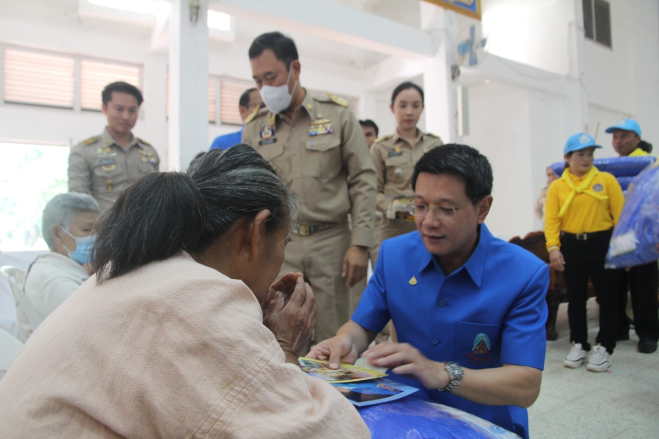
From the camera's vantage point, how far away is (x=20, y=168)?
20.5 ft

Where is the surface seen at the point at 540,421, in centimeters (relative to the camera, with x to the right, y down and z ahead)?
(104, 100, 233)

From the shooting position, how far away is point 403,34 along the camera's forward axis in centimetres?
640

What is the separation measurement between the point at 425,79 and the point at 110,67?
15.3ft

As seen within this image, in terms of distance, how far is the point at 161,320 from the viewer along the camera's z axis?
654 millimetres

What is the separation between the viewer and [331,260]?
243 cm

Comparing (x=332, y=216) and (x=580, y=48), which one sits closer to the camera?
(x=332, y=216)

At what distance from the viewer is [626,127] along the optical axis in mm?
3906

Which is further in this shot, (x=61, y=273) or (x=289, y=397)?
(x=61, y=273)

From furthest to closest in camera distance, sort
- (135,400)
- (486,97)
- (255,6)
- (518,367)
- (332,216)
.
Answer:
(486,97) → (255,6) → (332,216) → (518,367) → (135,400)

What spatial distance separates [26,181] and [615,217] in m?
6.77

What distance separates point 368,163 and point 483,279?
4.38 feet

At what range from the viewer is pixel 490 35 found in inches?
384

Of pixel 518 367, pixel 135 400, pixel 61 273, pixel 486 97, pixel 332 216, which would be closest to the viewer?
pixel 135 400

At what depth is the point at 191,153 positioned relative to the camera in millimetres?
4484

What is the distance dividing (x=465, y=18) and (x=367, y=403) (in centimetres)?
764

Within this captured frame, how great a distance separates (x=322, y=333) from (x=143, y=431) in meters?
1.82

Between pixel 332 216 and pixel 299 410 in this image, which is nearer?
pixel 299 410

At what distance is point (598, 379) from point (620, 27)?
9529mm

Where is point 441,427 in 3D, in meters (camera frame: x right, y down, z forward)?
(0.23, 0.42, 0.95)

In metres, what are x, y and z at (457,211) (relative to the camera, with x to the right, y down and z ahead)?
(0.38, -0.02, 1.41)

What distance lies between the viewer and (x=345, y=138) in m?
2.52

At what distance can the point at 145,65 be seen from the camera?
22.8 feet
